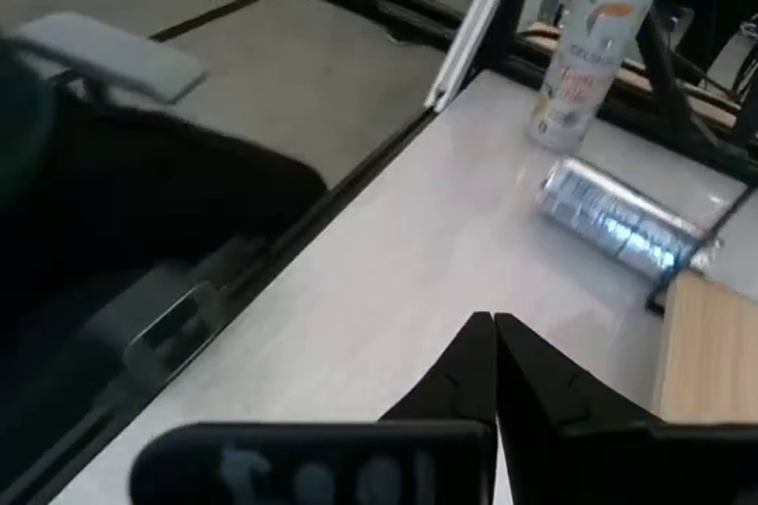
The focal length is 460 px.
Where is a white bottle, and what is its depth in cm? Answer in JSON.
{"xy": [579, 70], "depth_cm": 37.4}
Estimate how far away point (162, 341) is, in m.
0.223
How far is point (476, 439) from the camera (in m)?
0.034
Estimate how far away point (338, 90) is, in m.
1.765
